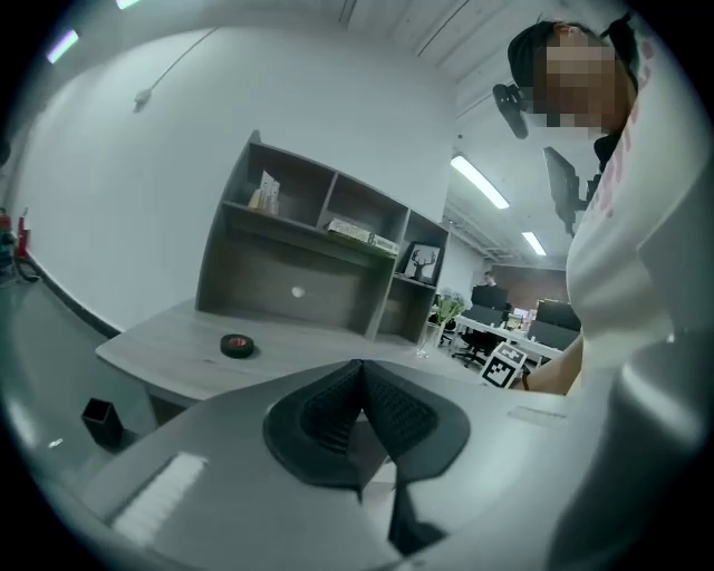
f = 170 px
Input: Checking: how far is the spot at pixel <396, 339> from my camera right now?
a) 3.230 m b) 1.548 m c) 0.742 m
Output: c)
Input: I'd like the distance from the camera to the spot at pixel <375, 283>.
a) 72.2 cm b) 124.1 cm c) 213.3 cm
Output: a)
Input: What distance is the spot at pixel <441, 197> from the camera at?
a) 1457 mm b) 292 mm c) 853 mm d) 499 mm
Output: c)
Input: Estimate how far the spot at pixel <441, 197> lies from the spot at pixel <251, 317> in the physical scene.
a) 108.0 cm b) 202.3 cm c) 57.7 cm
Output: a)
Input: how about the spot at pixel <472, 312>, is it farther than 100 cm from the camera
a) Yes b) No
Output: a)
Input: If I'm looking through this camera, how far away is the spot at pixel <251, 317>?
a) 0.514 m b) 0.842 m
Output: a)
